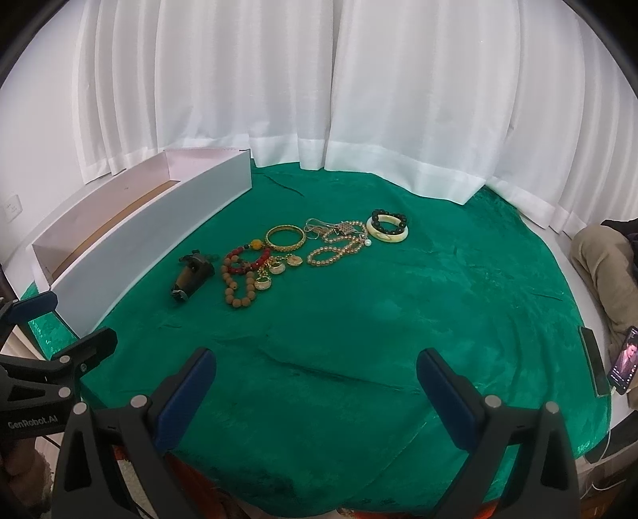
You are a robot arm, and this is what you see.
[request] For this image, is the camera closer to point <341, 483> or not, when compared with the watch seen at <191, 275>? Yes or no?
[reply] yes
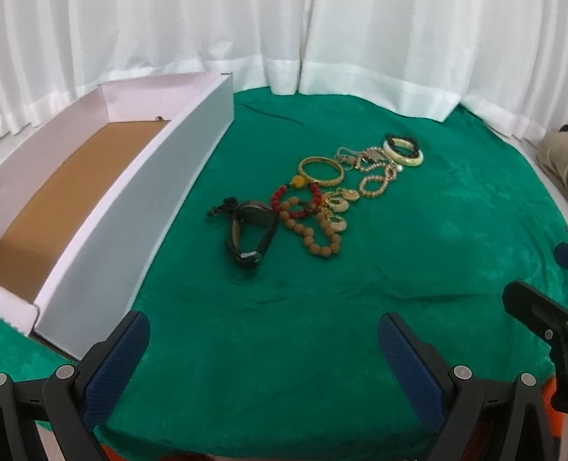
[request] For this image, is the camera closer to point <198, 51> or not, when compared with the black watch seen at <249, 231>? Yes or no?
[reply] no
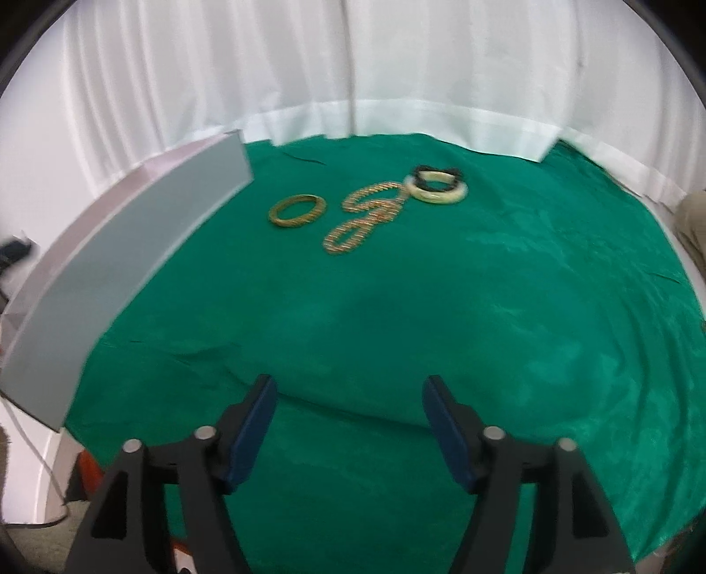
[request] For this image, is the camera closer to the green cloth seen at <442, 331> or not, when compared with the white box seen at <132, 246>? Yes or no?
[reply] yes
